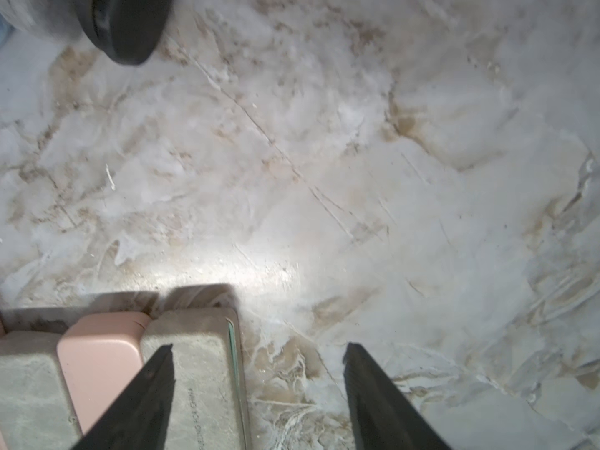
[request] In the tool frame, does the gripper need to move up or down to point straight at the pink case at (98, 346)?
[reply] It's down in the gripper's frame.
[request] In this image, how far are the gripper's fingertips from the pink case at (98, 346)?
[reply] Around 0.180 meters to the pink case at (98, 346).
